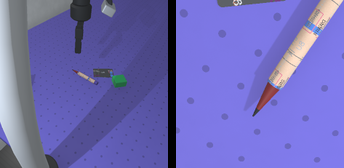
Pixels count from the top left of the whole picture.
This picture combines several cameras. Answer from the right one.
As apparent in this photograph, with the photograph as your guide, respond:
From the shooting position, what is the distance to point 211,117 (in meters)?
0.282

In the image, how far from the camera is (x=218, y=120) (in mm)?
283

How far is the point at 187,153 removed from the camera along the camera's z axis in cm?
29.4

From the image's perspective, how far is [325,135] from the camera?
0.938 feet

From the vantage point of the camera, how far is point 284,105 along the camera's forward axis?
27.7 cm

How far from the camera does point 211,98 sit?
0.276 metres
